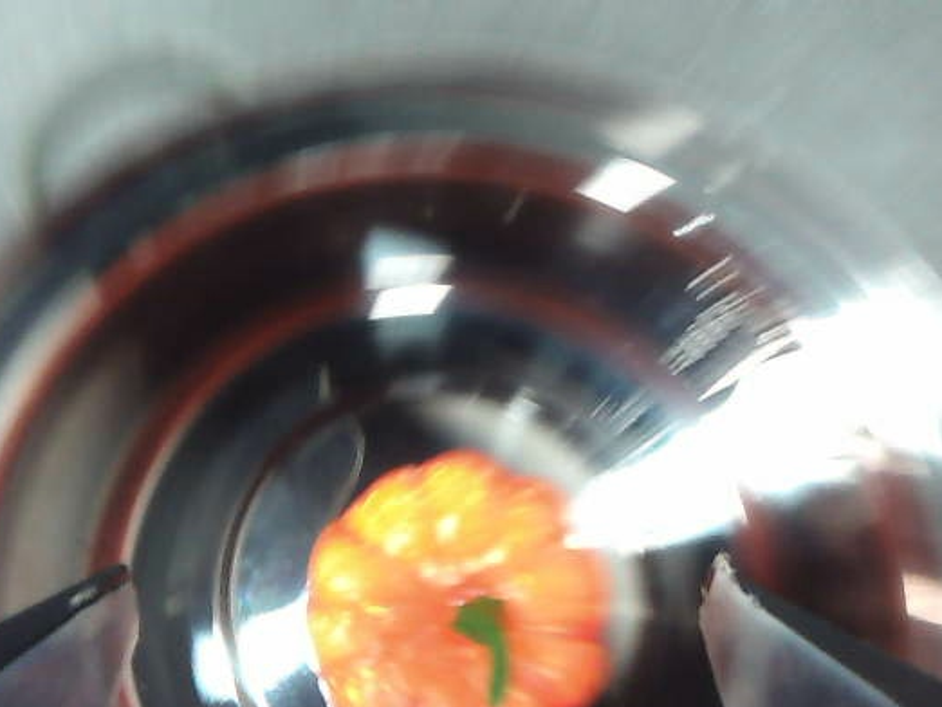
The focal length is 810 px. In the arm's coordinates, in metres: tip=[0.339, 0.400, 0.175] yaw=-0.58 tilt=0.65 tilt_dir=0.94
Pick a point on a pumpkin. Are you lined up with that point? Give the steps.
Pumpkin: at (459, 608)
Where the gripper would land if it went straight down: (409, 609)
Error right in the picture ~ 0.012 m
Error up in the picture ~ 0.000 m
Picture right, in the arm's axes = (cos(yaw), sin(yaw)) = (cos(-0.58), sin(-0.58)) = (0.836, -0.548)
Picture up, in the arm's axes = (-sin(yaw), cos(yaw)) = (0.548, 0.836)
Move = error right * picture right + error up * picture up = 0.012 * (0.836, -0.548) + 0.000 * (0.548, 0.836) = (0.010, -0.007) m
New position = tip + move = (0.339, 0.400) + (0.010, -0.007) = (0.349, 0.393) m
Length of the move = sqrt(0.010**2 + (-0.007)**2) = 0.012 m
Lined up (within 0.02 m)? 0.012 < 0.02, so yes
